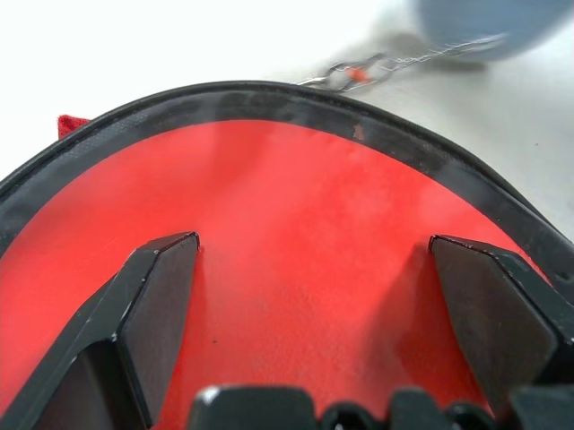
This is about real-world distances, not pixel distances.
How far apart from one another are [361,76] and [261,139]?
0.228ft

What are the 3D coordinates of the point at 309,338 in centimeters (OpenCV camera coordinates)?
(0.6, 3.3, 9.6)

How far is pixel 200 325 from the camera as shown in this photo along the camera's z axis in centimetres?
9.7

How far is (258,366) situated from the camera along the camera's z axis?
0.09 meters

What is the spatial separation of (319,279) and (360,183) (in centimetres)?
3.8

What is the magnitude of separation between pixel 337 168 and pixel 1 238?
0.357 feet

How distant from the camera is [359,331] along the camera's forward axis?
0.10 metres

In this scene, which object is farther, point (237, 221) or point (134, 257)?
point (237, 221)

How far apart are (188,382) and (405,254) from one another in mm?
70

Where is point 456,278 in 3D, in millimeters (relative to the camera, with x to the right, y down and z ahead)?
(45, 16, 93)

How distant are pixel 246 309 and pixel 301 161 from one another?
0.184 ft

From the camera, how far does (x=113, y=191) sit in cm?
11.7

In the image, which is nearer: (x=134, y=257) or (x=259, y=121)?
(x=134, y=257)

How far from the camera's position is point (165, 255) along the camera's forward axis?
0.253ft

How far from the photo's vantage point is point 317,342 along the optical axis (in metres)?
0.10

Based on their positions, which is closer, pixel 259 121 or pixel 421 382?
pixel 421 382

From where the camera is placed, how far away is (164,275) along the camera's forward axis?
0.251ft

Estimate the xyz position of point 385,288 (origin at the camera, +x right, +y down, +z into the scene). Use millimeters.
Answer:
(28, 21, 101)

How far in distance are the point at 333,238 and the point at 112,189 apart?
0.244 ft

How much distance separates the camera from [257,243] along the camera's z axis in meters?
0.11

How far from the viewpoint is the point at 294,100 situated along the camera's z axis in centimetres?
14.0
